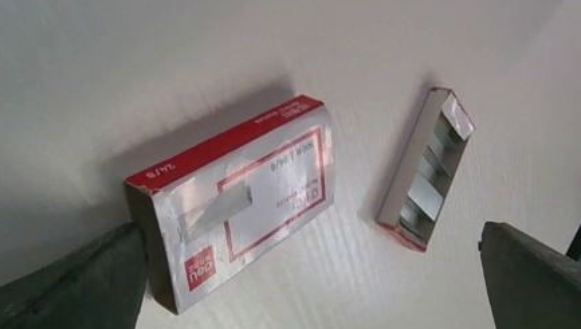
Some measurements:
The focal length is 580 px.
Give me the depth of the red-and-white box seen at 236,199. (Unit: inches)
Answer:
~6.5 in.
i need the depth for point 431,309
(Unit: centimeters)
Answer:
~31.4 cm.
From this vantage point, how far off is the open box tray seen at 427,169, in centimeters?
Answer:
~25.7 cm.
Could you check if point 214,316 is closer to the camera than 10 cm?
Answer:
Nope.
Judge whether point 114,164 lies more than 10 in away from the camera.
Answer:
Nope.
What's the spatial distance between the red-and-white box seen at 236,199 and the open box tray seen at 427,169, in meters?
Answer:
~0.119 m.
